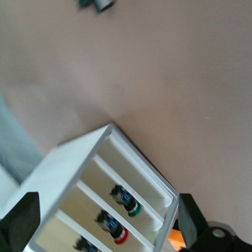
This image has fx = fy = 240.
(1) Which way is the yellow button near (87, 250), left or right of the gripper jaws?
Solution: Left
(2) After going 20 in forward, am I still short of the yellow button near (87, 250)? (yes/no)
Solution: No
